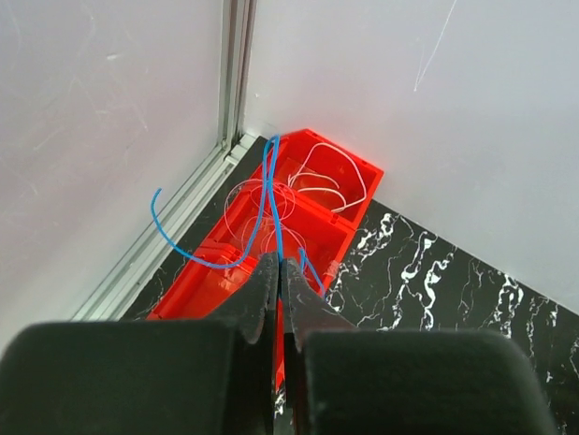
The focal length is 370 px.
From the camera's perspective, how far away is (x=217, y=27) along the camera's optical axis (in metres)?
0.448

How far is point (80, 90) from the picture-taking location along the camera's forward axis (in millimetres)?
305

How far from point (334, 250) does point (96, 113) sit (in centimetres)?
33.2

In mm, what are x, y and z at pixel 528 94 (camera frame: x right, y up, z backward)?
(249, 128, -377)

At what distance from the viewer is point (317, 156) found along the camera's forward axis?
59.9 cm

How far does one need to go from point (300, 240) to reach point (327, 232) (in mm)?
58

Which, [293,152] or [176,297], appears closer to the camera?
[176,297]

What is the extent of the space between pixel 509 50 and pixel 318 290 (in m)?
0.374

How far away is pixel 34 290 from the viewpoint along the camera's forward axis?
0.387 metres

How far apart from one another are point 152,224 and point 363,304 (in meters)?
0.351

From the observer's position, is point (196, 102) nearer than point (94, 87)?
No

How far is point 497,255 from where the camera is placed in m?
0.600

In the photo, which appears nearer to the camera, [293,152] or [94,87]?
[94,87]

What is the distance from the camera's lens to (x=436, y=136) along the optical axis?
0.473m

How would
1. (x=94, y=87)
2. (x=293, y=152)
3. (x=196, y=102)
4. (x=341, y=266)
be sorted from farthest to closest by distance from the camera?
(x=293, y=152)
(x=341, y=266)
(x=196, y=102)
(x=94, y=87)

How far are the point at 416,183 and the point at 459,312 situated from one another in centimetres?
21.8

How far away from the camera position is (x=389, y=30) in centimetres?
39.6

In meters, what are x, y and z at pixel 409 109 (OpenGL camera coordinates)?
(0.152, 0.137, -0.462)

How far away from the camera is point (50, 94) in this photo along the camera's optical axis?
0.279m

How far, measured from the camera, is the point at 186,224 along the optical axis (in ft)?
1.848

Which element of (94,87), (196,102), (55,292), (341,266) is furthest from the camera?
(341,266)

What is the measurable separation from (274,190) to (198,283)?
0.169 meters

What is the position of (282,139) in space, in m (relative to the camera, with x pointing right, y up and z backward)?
(-0.013, 0.130, -0.610)
